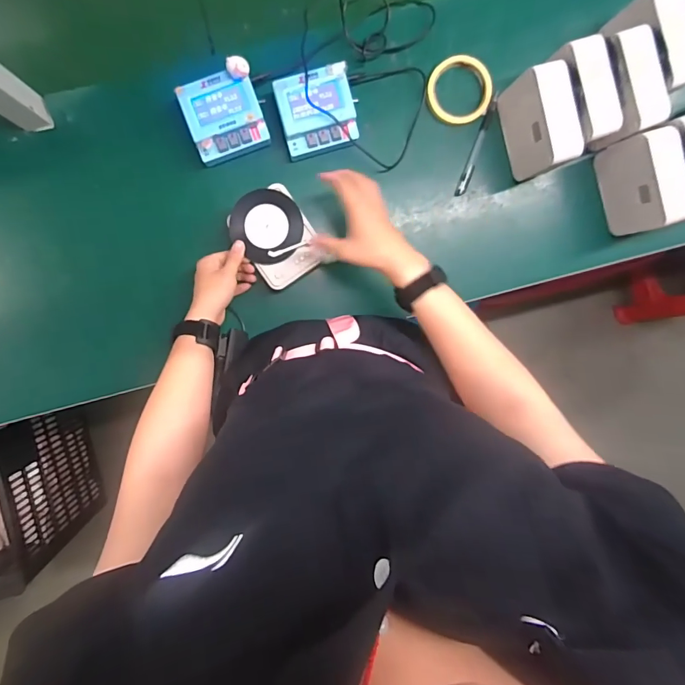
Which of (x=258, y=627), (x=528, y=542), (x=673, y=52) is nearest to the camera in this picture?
(x=258, y=627)

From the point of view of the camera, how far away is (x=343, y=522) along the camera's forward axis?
8.83 inches

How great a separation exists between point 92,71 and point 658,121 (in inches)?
38.00

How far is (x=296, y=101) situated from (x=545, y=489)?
535mm

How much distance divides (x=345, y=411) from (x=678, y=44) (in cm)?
63.5

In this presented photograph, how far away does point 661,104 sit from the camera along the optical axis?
531 mm

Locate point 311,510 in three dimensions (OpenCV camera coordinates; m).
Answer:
(-0.019, 0.095, 0.231)

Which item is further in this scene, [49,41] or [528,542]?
[49,41]

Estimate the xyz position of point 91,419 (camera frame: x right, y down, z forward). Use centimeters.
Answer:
(-82.5, 24.9, 128.0)

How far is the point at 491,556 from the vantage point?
218mm

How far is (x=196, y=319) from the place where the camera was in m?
0.490

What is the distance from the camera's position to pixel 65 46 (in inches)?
28.28

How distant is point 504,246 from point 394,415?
18.72 inches

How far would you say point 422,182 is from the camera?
0.606m

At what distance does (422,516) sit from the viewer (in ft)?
0.739

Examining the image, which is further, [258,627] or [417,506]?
[417,506]

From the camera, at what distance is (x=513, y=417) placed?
0.411m

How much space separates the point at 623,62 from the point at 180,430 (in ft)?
2.271

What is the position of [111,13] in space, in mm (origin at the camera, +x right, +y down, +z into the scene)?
(-429, -613, 694)

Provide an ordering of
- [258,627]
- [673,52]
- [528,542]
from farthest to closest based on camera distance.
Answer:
[673,52] → [528,542] → [258,627]

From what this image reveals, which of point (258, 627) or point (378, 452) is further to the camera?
point (378, 452)

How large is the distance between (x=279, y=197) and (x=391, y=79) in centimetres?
23.9

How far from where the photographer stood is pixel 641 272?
4.091 feet
